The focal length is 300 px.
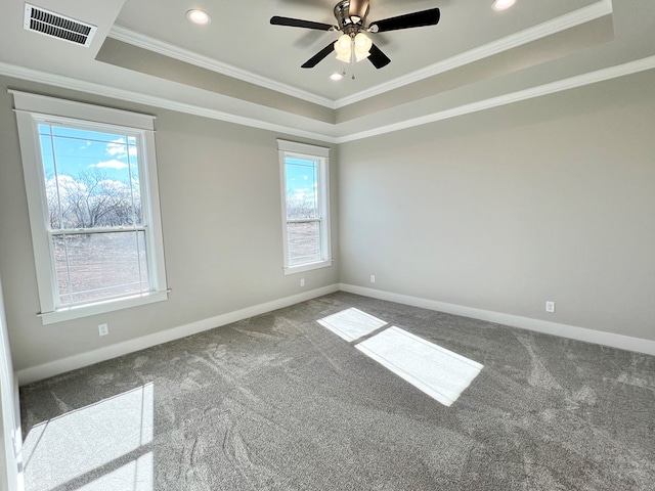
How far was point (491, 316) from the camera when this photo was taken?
3770mm

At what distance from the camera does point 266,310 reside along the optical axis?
14.3 ft

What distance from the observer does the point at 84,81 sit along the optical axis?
9.00 ft

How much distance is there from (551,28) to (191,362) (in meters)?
4.43

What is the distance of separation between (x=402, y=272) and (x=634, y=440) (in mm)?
2954

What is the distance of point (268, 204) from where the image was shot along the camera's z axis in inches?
169

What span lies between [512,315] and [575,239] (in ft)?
3.58

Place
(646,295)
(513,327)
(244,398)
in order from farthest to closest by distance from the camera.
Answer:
(513,327)
(646,295)
(244,398)

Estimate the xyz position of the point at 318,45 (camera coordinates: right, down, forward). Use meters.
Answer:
(-0.08, -1.88, 2.80)

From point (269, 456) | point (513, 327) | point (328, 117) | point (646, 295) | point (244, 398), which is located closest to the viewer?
point (269, 456)

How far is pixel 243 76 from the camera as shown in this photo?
326 centimetres

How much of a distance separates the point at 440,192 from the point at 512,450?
3047mm

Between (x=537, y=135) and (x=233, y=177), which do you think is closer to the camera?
(x=537, y=135)

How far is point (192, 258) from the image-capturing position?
141 inches

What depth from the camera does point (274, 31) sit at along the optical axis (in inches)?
101

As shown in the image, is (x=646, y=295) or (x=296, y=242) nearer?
(x=646, y=295)

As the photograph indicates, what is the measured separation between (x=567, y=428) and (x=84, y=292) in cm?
413

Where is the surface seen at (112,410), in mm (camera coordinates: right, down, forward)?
(-1633, 1253, 2260)

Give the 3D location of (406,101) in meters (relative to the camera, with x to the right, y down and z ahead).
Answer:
(0.94, -1.71, 3.54)

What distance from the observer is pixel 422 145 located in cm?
418

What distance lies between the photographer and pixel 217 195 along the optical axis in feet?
12.3

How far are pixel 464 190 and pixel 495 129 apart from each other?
779mm

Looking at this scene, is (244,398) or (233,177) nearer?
(244,398)
